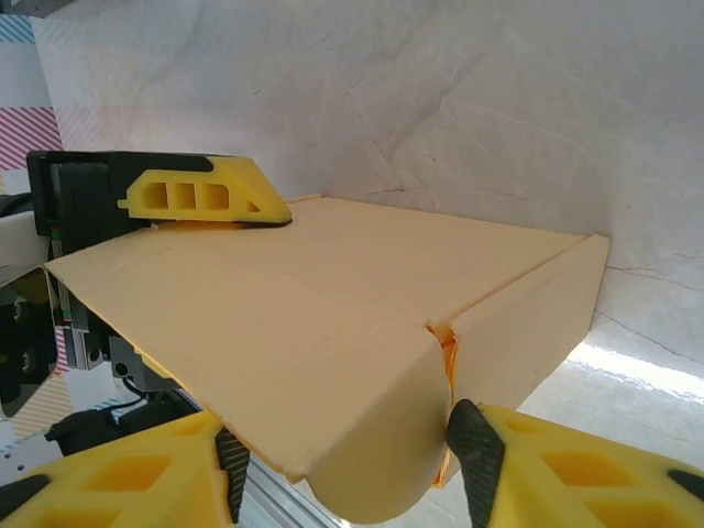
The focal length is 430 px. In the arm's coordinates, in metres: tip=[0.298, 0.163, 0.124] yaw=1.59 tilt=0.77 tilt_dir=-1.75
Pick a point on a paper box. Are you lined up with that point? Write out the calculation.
Paper box: pixel (326, 330)
Going straight down, the gripper lands at: (551, 283)
Offset right in the image ~ -0.017 m
Offset up in the image ~ 0.015 m (measured in the arm's xy plane; from this camera angle, the point appears below the landing spot)
Image right, in the arm's axes = (cos(yaw), sin(yaw)) = (cos(1.59), sin(1.59)) = (-0.019, 1.000)
Image up, in the arm's axes = (-sin(yaw), cos(yaw)) = (-1.000, -0.019)
Move = offset right * image right + offset up * image up = -0.017 * (-0.019, 1.000) + 0.015 * (-1.000, -0.019) = (-0.015, -0.017) m
New position = tip + move = (0.298, 0.163) + (-0.015, -0.017) = (0.283, 0.146) m
Length of the move = sqrt((-0.015)**2 + (-0.017)**2) = 0.023 m
Lined up (within 0.02 m)? 0.023 >= 0.02, so no
